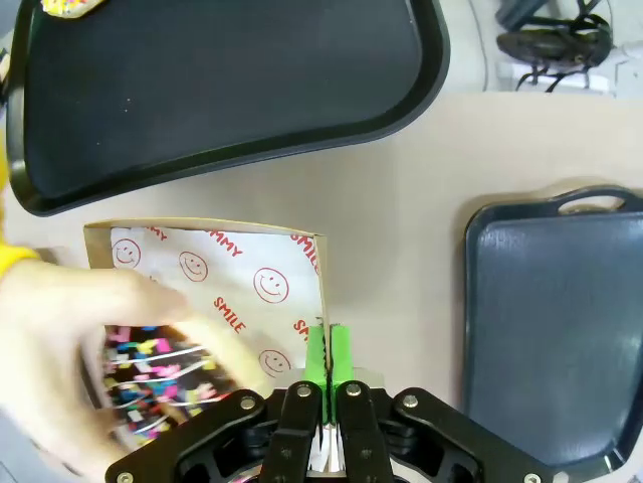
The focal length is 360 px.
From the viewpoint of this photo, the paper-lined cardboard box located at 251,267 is 152 millimetres away.
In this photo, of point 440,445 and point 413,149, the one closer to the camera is point 440,445.
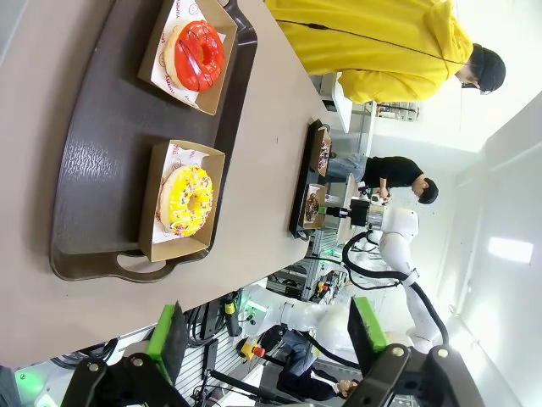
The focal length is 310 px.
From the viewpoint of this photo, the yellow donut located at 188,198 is 382 millimetres away.
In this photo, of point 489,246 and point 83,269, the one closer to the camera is point 83,269.
